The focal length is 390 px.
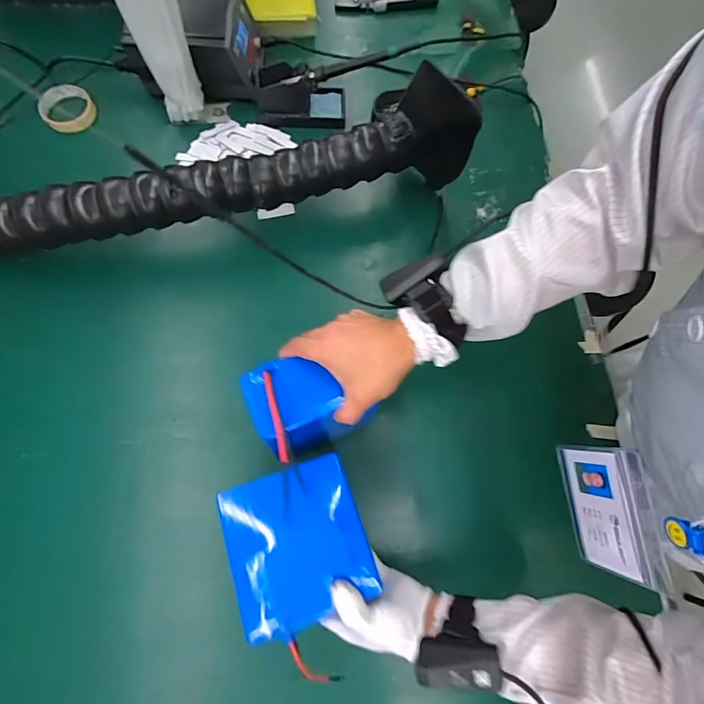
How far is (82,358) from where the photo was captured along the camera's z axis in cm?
60.2

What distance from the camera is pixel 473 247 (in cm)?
36.9

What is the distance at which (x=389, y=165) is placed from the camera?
0.556 m

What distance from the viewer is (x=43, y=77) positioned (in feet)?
2.207

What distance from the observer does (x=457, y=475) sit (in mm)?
559

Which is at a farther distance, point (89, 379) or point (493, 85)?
point (493, 85)

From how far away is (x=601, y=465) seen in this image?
30.8cm

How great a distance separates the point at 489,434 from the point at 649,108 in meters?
0.425

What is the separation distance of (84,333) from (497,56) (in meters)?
0.874

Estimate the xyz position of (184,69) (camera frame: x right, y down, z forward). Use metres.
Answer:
(-0.249, -0.419, 0.579)

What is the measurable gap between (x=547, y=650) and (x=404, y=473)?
0.824 ft

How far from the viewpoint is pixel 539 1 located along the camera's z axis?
1.177 meters

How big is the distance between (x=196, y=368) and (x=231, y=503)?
9.60 inches

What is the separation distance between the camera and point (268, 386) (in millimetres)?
390

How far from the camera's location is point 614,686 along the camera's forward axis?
11.66 inches

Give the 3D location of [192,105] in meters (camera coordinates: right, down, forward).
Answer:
(-0.261, -0.403, 0.641)

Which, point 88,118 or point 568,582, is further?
point 88,118

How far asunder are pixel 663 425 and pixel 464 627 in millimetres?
248

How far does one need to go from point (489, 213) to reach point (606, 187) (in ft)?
1.241

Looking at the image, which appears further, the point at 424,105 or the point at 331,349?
the point at 424,105

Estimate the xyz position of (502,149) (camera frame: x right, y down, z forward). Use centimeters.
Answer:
(26.5, -35.5, 68.6)

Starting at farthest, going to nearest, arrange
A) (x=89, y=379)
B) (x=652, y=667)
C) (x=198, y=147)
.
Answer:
(x=198, y=147)
(x=89, y=379)
(x=652, y=667)

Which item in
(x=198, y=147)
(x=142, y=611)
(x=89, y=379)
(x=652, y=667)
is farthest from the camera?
(x=198, y=147)
